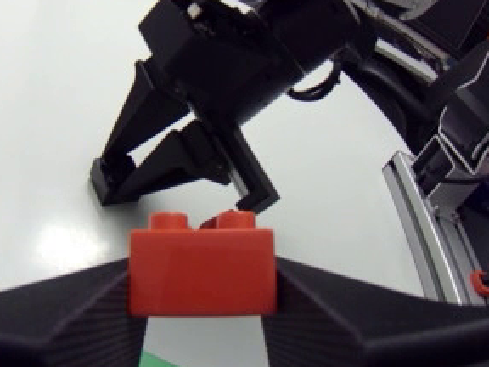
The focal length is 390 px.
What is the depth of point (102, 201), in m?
0.275
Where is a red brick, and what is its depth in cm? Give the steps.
Position in the image: (202, 271)
Endpoints: (128, 263), (275, 263)
Size in the image = 275 - 128 = 147 px
Physical size: about 3.3 cm
Depth = focal length * physical size / size in the image = 390 * 3.3 / 147 = 8.8 cm
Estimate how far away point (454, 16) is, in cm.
155.6
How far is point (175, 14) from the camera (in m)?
0.184
